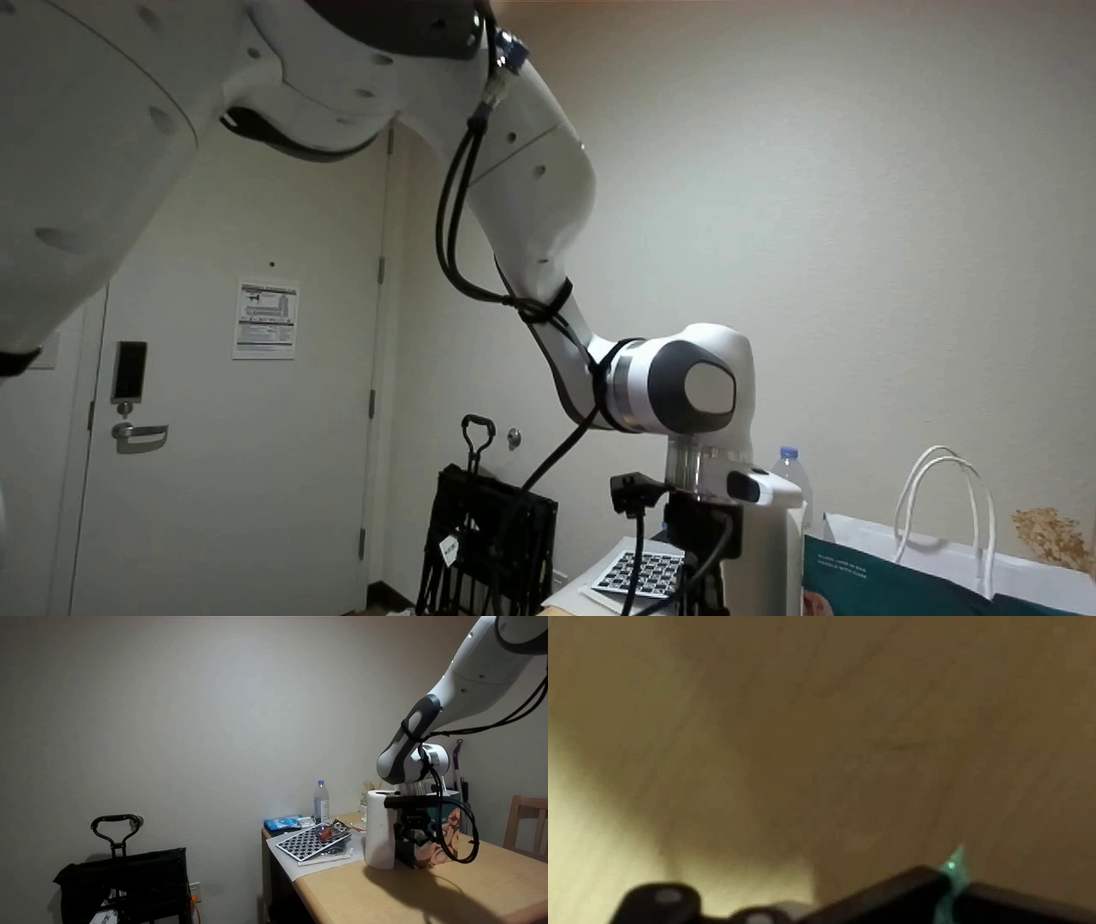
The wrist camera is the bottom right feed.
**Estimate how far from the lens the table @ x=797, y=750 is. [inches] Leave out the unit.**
11.8

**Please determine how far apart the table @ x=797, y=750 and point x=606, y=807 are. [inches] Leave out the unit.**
3.5

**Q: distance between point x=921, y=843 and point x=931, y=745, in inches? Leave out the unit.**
1.6

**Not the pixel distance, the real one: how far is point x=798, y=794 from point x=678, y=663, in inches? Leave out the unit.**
2.9

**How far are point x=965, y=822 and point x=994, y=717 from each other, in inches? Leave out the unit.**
1.7

